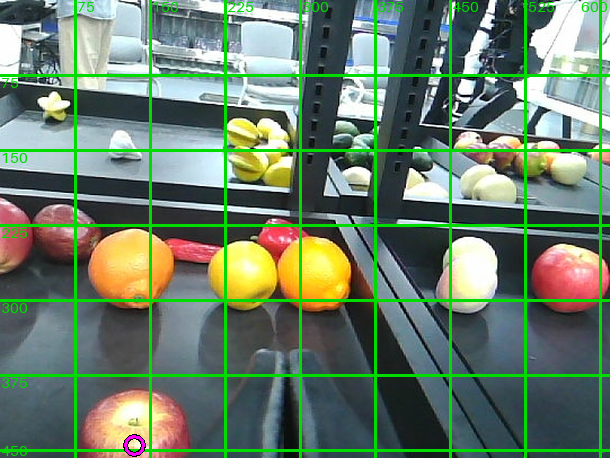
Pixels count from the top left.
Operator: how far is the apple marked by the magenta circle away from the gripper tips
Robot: Around 294 millimetres.
